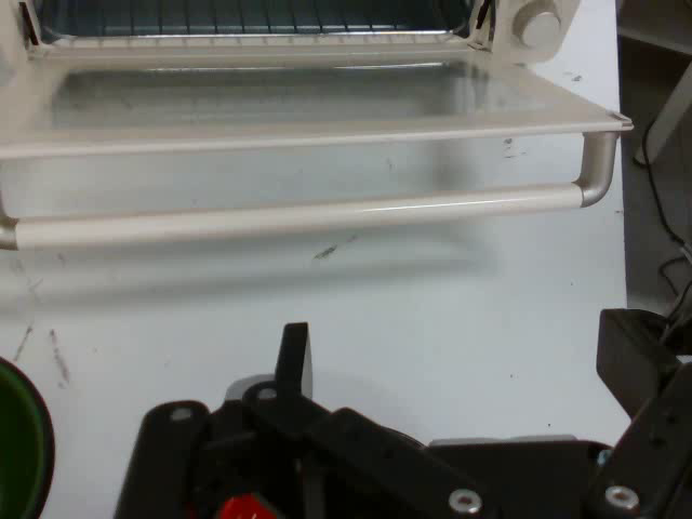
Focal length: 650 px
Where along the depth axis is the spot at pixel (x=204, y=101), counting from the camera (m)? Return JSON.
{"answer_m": 0.602}
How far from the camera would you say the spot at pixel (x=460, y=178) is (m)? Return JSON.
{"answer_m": 0.590}
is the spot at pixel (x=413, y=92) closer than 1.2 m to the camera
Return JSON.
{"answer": true}
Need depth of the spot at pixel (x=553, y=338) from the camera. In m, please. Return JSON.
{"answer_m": 0.505}
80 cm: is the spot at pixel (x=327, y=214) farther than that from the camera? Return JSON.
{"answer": false}
